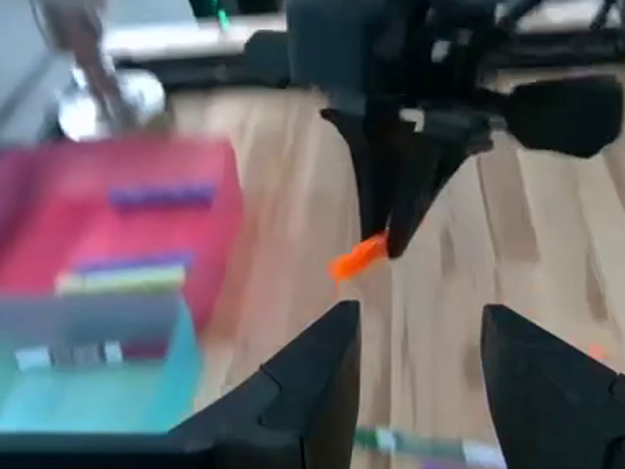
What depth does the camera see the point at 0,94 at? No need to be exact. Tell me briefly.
The depth of the point at 0,94 is 257 centimetres.
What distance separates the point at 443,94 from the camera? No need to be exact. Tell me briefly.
The camera sees the point at 443,94 at a depth of 24 centimetres.
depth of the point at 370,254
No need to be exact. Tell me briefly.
Seen from the camera, the point at 370,254 lies at a depth of 27 centimetres.
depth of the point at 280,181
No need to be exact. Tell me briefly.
In this image, the depth of the point at 280,181 is roughly 58 centimetres.
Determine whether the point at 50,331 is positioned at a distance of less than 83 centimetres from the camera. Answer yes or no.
yes
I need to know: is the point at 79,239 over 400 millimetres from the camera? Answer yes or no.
yes
